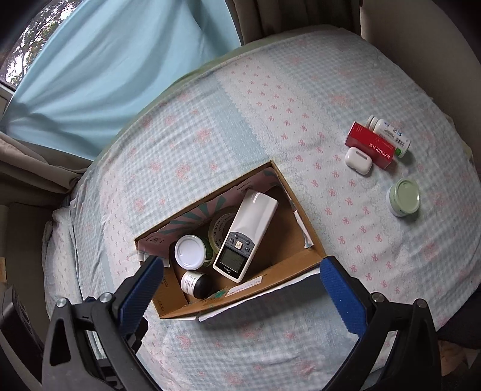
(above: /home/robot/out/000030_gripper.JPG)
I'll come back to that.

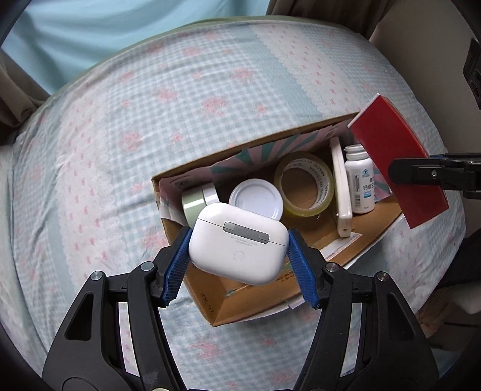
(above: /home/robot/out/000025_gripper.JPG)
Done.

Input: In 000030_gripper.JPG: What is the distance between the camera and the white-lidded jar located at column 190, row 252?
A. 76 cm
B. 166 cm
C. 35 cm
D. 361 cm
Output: C. 35 cm
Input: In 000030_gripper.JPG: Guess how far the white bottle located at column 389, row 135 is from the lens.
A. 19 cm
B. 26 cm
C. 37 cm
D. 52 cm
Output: B. 26 cm
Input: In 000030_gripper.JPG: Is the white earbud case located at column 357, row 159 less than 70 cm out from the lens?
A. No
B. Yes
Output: B. Yes
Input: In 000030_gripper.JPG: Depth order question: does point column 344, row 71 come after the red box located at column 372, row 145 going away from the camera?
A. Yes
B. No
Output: A. Yes
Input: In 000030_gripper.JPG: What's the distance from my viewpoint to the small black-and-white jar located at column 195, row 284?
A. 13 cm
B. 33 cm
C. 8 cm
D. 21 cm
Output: B. 33 cm
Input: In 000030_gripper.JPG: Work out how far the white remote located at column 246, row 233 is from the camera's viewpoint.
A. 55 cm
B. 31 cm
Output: B. 31 cm
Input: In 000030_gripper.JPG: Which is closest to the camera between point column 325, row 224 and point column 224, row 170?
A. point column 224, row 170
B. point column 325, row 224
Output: B. point column 325, row 224
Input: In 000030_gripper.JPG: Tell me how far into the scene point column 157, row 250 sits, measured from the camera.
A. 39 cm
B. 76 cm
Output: A. 39 cm
